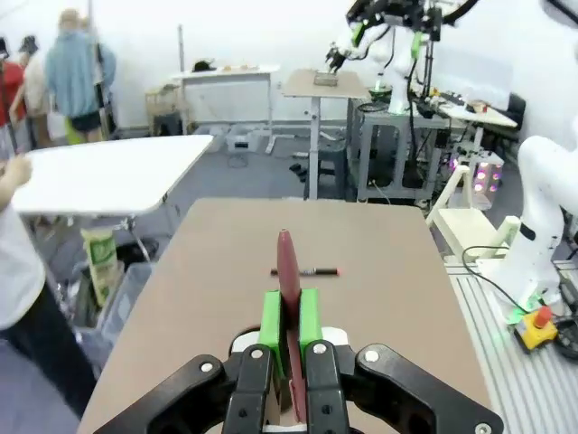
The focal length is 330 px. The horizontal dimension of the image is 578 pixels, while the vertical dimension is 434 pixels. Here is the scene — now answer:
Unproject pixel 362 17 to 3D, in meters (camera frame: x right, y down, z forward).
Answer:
(0.114, -0.330, 0.445)

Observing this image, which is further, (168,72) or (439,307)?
(168,72)

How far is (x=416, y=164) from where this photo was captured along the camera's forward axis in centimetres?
254.3

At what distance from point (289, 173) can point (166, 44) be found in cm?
255.5

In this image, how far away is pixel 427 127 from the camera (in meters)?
2.164

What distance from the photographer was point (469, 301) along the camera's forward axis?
727mm

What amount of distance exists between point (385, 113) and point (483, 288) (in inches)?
70.18

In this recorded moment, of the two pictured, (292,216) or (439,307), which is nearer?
(439,307)

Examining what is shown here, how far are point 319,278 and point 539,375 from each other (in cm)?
55.5

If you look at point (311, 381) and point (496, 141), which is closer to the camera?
point (311, 381)

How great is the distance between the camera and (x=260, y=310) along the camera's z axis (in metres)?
0.551

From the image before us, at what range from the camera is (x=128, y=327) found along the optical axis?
50.4 centimetres

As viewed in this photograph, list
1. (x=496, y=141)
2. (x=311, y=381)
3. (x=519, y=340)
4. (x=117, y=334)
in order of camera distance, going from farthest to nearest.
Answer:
(x=496, y=141) → (x=117, y=334) → (x=519, y=340) → (x=311, y=381)

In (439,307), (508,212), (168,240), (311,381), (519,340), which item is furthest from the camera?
(508,212)

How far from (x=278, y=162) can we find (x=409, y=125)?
163.2cm

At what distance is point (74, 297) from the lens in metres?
1.439

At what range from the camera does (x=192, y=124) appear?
4.279m

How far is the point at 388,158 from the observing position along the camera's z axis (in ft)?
9.116

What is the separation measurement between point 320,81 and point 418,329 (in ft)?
7.490

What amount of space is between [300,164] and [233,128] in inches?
46.55

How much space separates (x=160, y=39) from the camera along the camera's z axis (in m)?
3.675

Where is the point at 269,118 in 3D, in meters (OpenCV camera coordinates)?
(-0.267, -1.300, 3.919)

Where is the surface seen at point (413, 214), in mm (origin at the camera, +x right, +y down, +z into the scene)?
(311, -24, 798)
